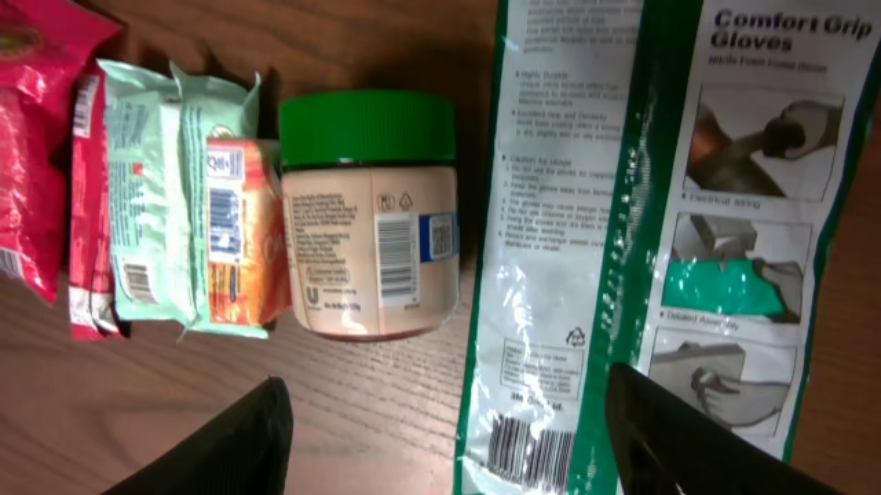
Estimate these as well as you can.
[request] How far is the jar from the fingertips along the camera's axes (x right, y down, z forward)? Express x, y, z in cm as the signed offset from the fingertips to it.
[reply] (-2.2, -6.9, 5.0)
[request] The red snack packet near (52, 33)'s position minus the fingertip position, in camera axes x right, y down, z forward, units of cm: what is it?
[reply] (-18.6, -13.8, 12.0)
